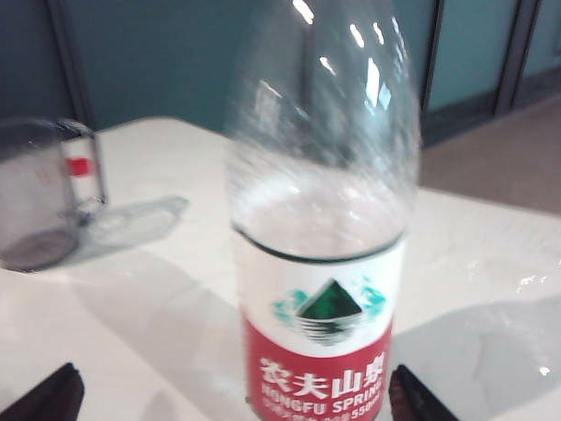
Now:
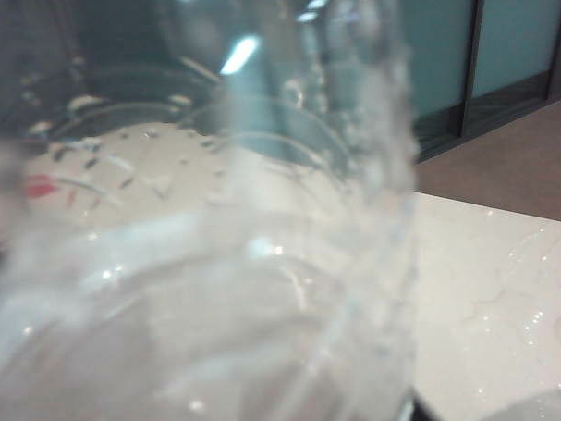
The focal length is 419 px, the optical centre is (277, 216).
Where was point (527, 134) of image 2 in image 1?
[475, 146]
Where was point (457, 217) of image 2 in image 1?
[422, 201]
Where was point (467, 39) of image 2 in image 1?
[425, 56]
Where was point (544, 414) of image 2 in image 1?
[477, 313]
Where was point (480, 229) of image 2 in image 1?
[438, 209]
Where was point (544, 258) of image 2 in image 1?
[481, 228]
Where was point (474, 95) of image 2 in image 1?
[430, 109]
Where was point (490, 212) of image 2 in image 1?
[444, 198]
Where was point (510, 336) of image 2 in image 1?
[457, 273]
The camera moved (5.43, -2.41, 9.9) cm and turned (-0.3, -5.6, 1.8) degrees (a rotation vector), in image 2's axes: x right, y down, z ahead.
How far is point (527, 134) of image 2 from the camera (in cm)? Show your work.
In image 1: (475, 146)
Lens distortion: small
Corrected for the turn = (475, 146) rotated by (0.3, 5.6, -1.8) degrees = (525, 133)
Parallax in x = 525 − 527 = -2 px, too small to triangulate
Depth by eye ≈ 267.2 cm
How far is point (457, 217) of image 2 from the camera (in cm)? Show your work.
In image 1: (422, 201)
Lens distortion: small
Corrected for the turn = (422, 201) rotated by (0.3, 5.6, -1.8) degrees = (469, 193)
Parallax in y = 193 − 217 = -24 px
Pixels from centre = 193 − 216 = -23 px
Depth = (focal length × move down − pixels from centre × move ahead) / parallax = (419 × (-2.41) − (-23) × 9.9) / (-24) = (-1009.79 − (-227.7)) / (-24) = -782.09 / (-24) = 32.6 cm
